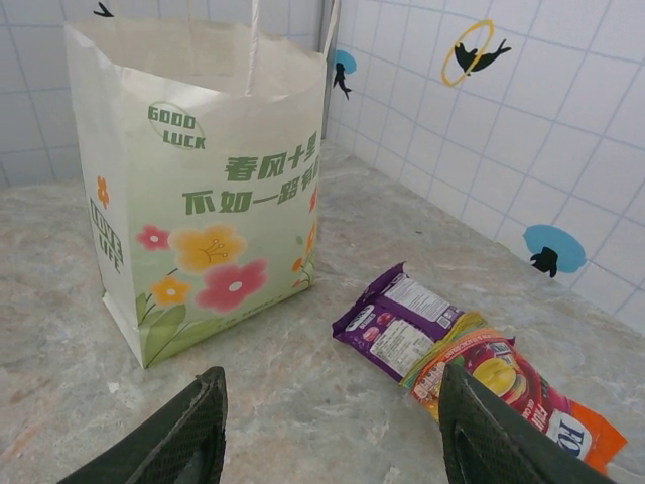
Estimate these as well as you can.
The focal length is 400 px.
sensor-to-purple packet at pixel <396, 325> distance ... 0.400 meters.
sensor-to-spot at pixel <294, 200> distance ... 0.318 meters.
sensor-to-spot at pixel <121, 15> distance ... 0.601 meters.
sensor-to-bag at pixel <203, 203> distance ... 0.267 meters.
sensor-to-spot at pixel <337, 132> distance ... 0.892 meters.
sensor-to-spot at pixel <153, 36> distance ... 0.333 meters.
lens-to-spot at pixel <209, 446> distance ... 0.082 meters.
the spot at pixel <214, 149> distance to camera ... 0.241 meters.
